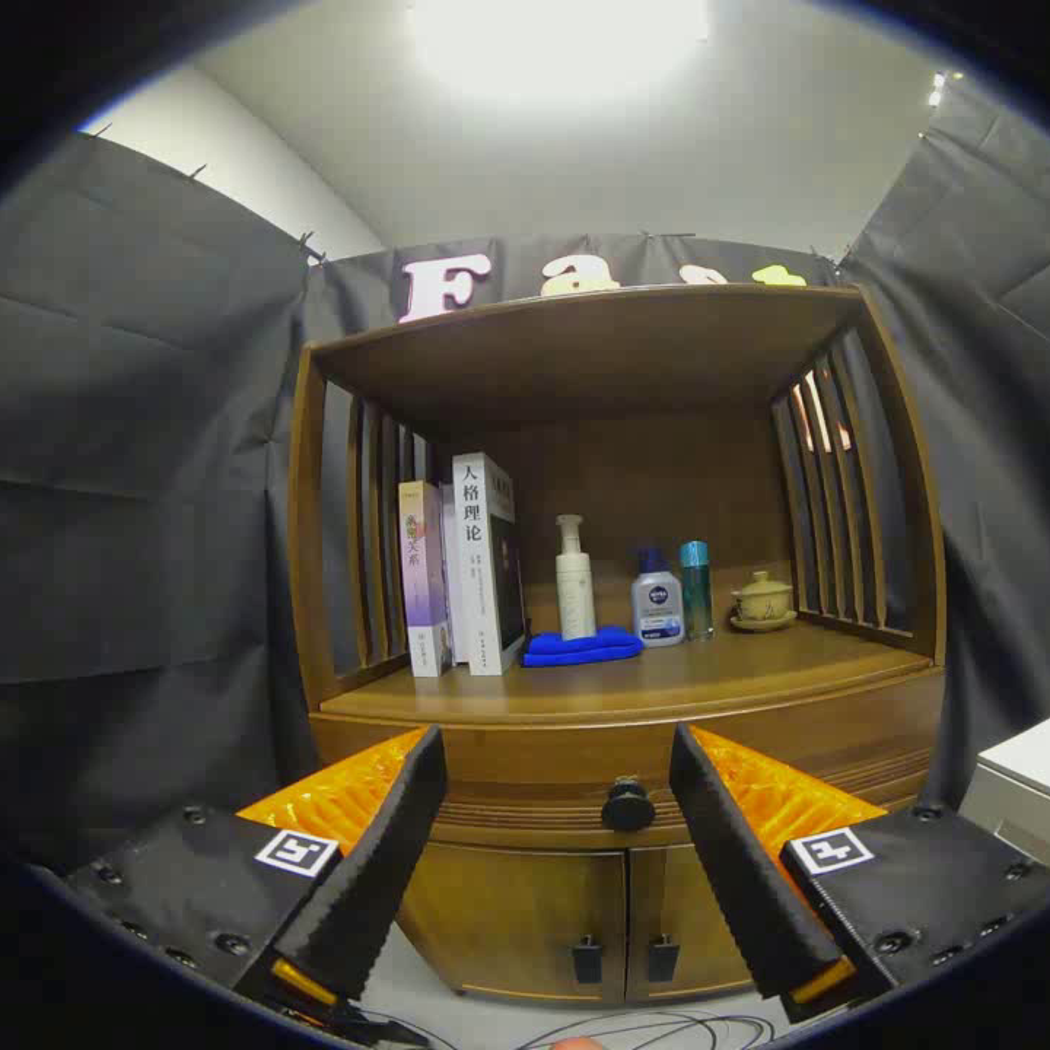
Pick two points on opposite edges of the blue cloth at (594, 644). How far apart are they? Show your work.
Real span: about 12.7 cm
Edges: (524, 653), (638, 639)
Apparent span = sqrt((638 - 524)^2 + (653 - 639)^2) = 115 px
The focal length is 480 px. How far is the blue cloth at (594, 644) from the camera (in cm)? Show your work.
Distance = focal length * real span / apparent span = 480 * 12.7 / 115 = 53.0 cm
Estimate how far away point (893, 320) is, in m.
1.140
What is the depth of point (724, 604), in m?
0.660
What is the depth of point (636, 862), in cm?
29.5
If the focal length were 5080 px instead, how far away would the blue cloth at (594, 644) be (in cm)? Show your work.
Distance = focal length * real span / apparent span = 5080 * 12.7 / 115 = 561.0 cm
